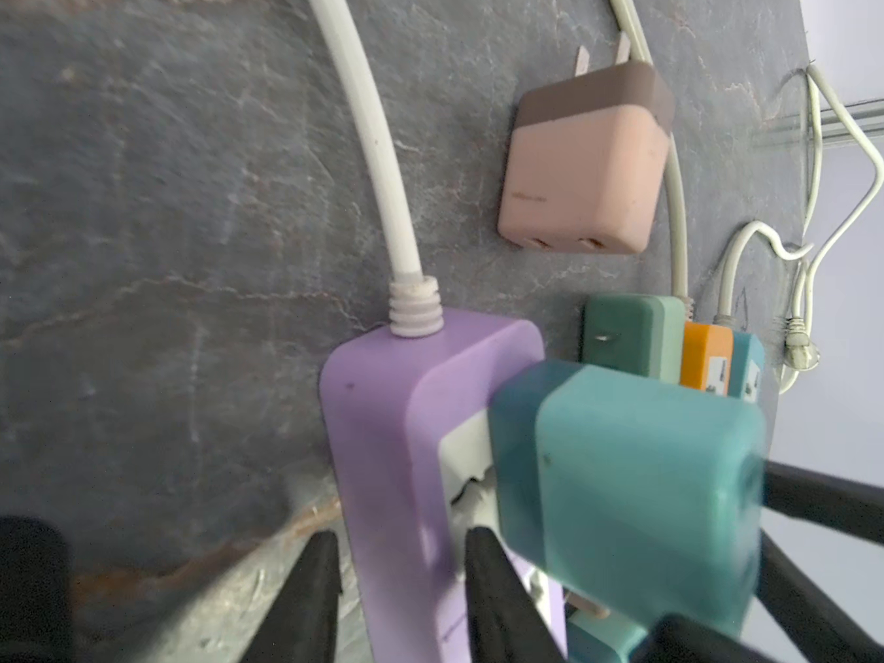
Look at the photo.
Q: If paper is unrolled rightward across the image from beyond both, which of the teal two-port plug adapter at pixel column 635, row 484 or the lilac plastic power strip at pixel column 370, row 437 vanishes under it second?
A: the teal two-port plug adapter
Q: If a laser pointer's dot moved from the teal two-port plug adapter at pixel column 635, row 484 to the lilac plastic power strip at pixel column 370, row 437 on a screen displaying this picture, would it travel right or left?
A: left
